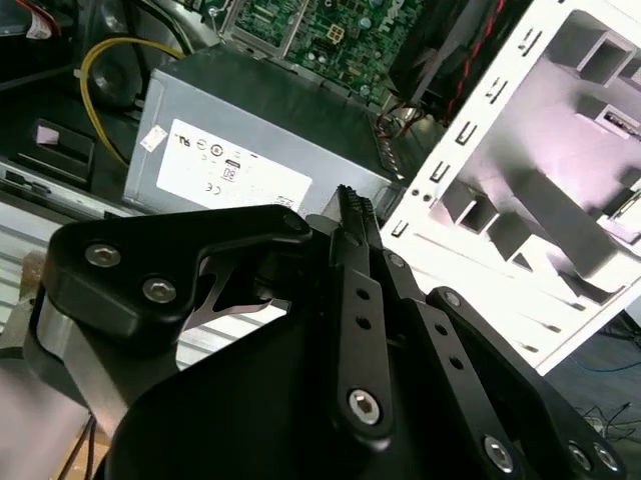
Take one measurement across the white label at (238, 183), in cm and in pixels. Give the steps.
True span ≈ 7.8 cm
Edges: (165, 152), (298, 209)
Span in pixels = √((298 - 165)² + (209 - 152)²) = 145 px
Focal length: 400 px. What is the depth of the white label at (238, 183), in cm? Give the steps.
Distance from the camera = focal length × true span / span in pixels = 400 × 7.8 / 145 = 21.5 cm
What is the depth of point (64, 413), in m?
0.384
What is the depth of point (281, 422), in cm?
6.4
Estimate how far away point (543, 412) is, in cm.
8.4
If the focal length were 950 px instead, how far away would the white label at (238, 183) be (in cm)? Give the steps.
Distance from the camera = focal length × true span / span in pixels = 950 × 7.8 / 145 = 51.1 cm
